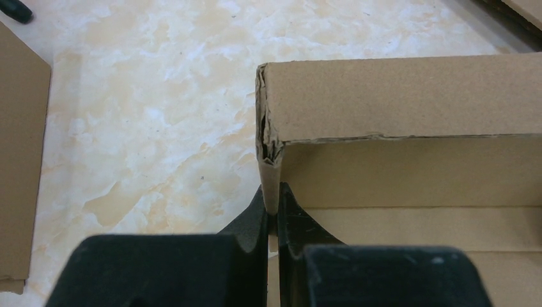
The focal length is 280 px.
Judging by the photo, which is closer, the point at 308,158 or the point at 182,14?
the point at 308,158

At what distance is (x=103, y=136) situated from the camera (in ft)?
0.734

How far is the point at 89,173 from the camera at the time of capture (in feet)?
0.695

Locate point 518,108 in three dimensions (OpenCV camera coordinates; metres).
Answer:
(0.073, -0.014, 0.082)

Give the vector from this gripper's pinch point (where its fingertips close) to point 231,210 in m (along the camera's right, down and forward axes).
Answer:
(-0.031, 0.022, 0.049)

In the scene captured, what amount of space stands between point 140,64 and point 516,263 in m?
0.323

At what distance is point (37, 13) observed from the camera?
278 mm

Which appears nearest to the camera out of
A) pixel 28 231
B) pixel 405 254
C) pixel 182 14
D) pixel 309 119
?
pixel 405 254

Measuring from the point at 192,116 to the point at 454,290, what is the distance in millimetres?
222

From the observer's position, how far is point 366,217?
0.609 ft

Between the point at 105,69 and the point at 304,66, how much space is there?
233 mm

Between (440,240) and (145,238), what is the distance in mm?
197

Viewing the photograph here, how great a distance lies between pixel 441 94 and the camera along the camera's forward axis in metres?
0.085

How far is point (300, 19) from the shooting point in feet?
0.871

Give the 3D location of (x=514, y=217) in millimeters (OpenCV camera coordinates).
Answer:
(160, 43, 183)

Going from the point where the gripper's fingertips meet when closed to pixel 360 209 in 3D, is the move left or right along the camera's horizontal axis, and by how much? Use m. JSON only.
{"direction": "right", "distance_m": 0.058}

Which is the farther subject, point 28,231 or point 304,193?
point 28,231

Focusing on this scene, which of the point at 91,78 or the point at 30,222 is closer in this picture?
the point at 30,222

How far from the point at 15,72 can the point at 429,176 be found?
0.974 feet

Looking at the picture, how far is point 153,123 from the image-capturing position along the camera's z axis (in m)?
0.227

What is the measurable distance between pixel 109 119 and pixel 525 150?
0.275 m

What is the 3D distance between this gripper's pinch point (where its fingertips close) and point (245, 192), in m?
0.059

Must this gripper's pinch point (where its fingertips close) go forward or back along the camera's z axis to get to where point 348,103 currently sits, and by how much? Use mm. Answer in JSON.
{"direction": "back", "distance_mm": 66}

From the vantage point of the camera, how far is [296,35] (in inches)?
10.16

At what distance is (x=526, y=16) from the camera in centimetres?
22.2

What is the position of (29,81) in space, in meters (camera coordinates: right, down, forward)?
(-0.198, -0.058, 0.220)

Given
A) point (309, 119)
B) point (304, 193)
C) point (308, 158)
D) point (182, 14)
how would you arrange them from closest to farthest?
point (309, 119) → point (308, 158) → point (304, 193) → point (182, 14)
